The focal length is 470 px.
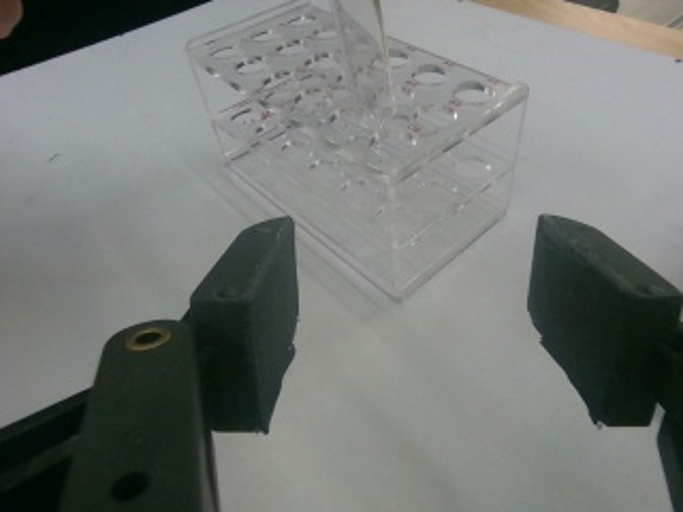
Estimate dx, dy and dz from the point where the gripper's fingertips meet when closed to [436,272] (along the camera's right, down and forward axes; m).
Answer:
(0.027, 0.001, 0.107)

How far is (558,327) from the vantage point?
0.089m

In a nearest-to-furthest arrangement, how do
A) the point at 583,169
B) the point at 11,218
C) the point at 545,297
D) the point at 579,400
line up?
the point at 545,297
the point at 579,400
the point at 583,169
the point at 11,218

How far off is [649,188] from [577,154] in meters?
0.045

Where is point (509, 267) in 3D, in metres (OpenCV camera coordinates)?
(0.080, 0.006, 0.215)

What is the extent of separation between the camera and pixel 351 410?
0.179 metres

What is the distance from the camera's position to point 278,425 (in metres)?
0.180

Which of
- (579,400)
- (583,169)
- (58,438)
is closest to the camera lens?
(58,438)

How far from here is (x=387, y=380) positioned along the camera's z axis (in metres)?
0.185

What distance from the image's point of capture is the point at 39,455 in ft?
0.211

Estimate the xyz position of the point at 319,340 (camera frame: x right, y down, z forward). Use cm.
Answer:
(-0.9, 3.6, 20.2)

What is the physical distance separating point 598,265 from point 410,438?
0.377 feet

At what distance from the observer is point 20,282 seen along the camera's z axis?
0.247 m

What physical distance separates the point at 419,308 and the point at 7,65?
50.2cm

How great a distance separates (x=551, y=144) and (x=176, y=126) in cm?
24.9

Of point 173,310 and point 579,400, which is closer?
point 579,400

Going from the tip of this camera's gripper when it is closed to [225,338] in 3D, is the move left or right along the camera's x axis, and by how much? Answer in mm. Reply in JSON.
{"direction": "left", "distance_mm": 37}

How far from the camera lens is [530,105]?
30.1 centimetres

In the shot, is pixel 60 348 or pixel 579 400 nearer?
pixel 579 400

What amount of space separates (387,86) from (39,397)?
195 mm

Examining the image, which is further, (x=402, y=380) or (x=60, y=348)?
(x=60, y=348)

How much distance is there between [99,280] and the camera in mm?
241

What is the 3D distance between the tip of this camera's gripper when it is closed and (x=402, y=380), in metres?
0.086

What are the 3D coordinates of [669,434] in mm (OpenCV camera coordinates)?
(50, 27, 67)

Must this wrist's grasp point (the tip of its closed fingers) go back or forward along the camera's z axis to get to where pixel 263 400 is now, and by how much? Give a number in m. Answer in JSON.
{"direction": "back", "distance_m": 0.032}

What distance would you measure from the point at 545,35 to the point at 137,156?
32.5 centimetres

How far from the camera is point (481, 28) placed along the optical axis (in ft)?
1.262
